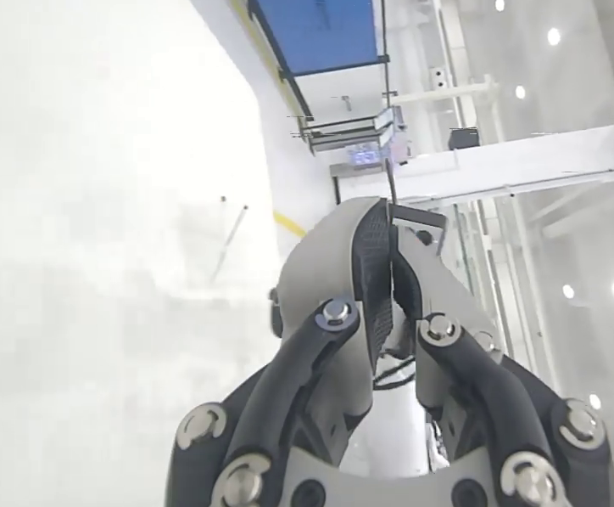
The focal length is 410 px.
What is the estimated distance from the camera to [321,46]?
309.3cm

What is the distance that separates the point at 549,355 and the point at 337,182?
326.6 cm

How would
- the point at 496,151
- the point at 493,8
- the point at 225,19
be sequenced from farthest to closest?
the point at 493,8, the point at 496,151, the point at 225,19

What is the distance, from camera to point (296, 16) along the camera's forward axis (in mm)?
2758

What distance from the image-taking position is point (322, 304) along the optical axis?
0.097 metres

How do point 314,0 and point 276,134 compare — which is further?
point 276,134

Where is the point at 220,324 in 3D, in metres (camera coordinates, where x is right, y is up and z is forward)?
(-0.100, -0.086, 0.507)

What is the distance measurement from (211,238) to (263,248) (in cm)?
18.8

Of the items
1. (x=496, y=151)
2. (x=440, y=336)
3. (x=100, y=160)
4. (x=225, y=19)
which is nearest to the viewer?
(x=440, y=336)

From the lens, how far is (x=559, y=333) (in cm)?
401.6

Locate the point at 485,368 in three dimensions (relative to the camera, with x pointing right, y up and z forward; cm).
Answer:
(3.7, -2.4, 7.5)

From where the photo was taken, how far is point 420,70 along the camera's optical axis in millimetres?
4397

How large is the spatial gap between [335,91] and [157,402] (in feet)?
12.904

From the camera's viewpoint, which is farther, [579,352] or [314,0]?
[579,352]

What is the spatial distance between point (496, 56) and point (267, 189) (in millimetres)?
4786

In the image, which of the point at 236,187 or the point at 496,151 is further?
the point at 496,151

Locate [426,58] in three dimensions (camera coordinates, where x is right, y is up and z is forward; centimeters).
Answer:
(145.0, 240.8, 438.2)

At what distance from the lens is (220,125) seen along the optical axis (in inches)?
23.40

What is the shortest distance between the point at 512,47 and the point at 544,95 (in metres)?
0.867

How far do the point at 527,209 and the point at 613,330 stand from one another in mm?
1660

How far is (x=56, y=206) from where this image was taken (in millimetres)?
300

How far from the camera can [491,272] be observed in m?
4.727

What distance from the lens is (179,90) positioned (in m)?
0.490
